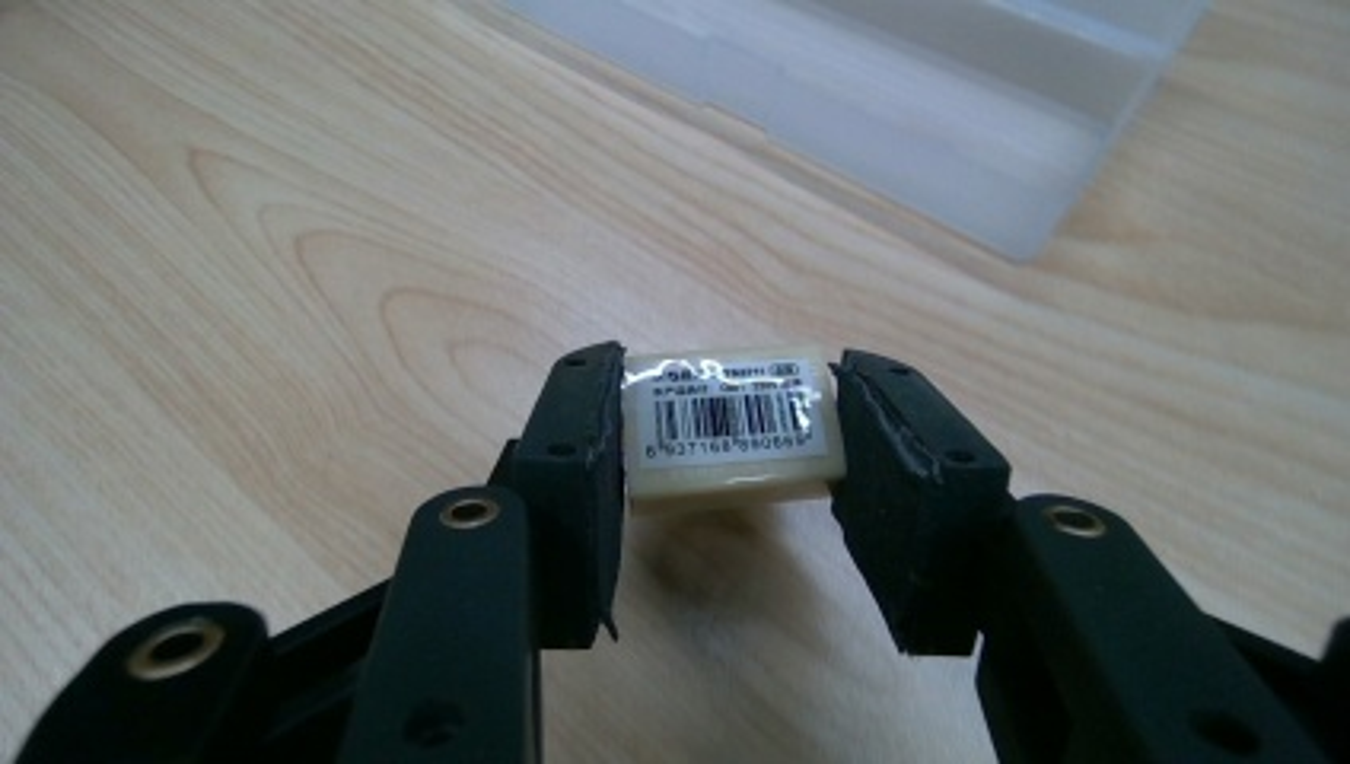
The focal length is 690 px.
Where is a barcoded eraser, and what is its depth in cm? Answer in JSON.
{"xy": [733, 440], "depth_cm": 9.5}
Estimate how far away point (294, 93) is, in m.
0.190
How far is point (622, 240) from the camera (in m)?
0.162
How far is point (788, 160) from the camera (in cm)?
18.0
